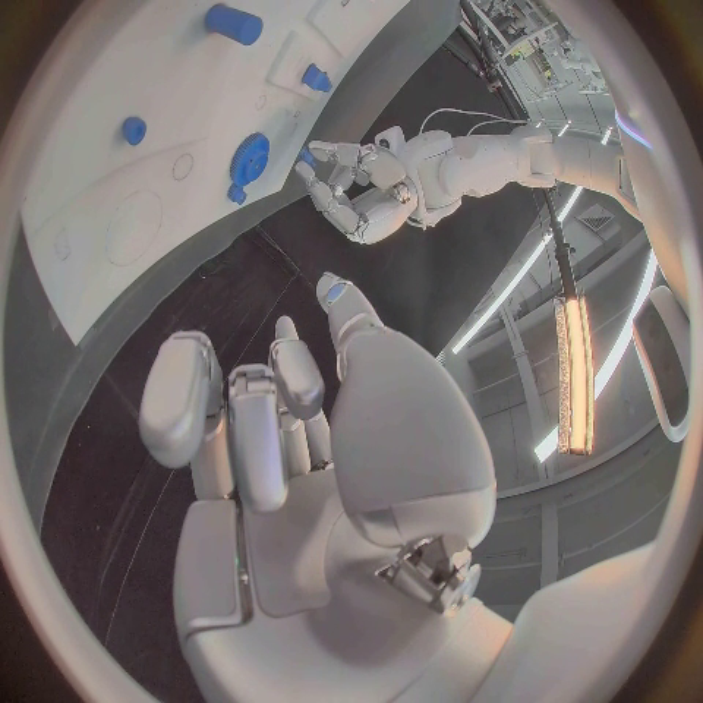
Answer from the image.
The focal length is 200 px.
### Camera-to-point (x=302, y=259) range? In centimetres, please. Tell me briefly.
Looks like 86cm.

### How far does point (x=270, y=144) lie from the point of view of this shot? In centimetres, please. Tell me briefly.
I'd say 21cm.

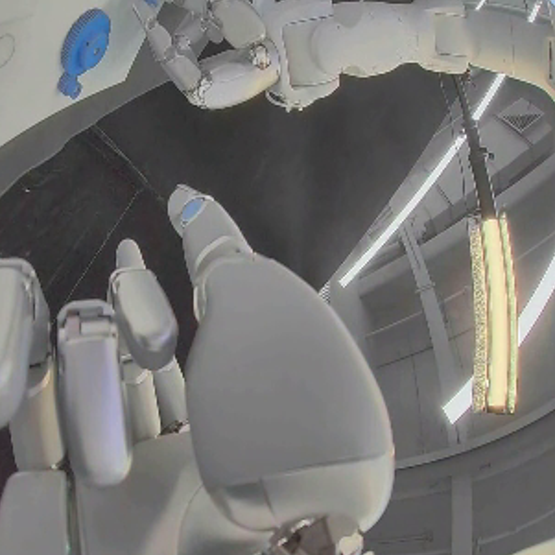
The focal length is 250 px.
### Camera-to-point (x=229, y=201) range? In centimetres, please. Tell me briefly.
Looks like 94cm.

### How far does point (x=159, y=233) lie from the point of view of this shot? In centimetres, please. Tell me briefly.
I'd say 80cm.

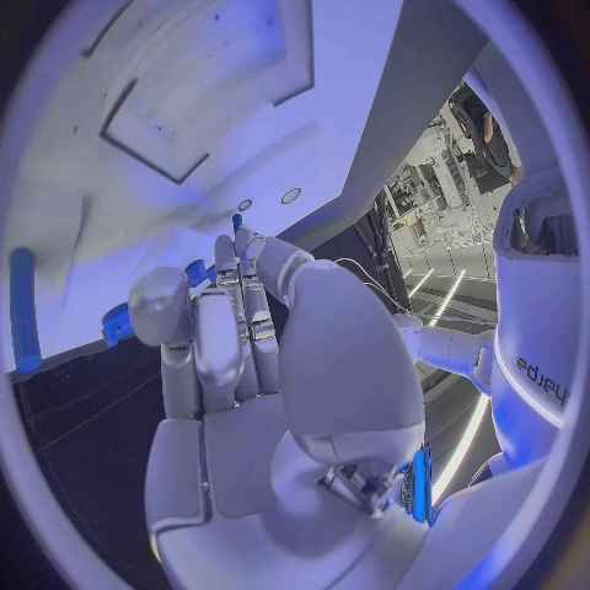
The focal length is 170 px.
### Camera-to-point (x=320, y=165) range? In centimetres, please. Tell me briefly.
Looks like 14cm.

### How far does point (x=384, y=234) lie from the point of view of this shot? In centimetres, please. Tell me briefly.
I'd say 60cm.

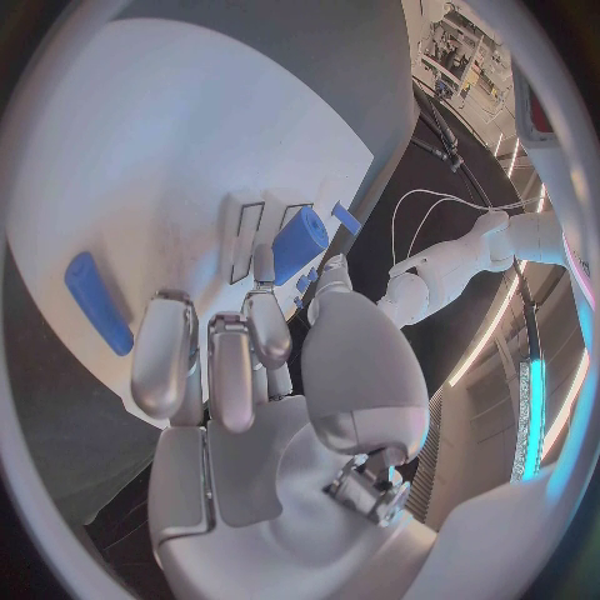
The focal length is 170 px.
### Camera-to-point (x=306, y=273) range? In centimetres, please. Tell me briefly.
Looks like 30cm.

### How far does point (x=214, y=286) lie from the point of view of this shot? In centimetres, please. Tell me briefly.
I'd say 12cm.

